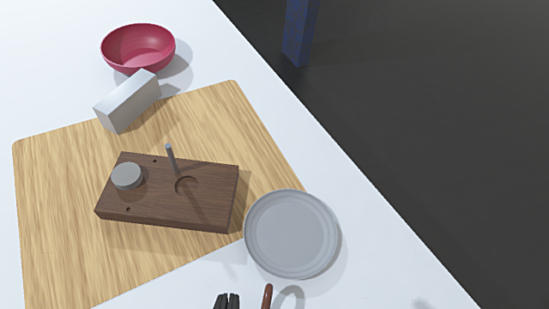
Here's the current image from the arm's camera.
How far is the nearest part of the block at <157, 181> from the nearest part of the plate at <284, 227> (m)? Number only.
0.02

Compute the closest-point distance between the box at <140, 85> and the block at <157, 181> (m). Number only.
0.06

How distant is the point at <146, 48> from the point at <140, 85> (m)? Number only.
0.18

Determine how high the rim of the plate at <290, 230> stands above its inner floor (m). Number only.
0.01

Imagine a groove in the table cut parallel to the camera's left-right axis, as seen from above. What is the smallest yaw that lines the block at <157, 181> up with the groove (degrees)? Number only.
6

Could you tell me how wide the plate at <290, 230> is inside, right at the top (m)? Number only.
0.13

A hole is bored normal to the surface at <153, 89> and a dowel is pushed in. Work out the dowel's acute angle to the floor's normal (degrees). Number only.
90

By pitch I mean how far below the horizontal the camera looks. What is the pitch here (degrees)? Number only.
55

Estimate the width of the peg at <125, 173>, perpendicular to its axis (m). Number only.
0.04

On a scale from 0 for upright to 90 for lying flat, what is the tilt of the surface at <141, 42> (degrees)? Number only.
55

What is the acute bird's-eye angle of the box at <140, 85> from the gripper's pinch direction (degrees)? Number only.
62

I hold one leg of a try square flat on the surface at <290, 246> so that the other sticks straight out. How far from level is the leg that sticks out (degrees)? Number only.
90

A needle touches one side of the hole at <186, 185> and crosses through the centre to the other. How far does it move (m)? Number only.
0.03

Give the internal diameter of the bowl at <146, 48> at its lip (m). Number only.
0.14

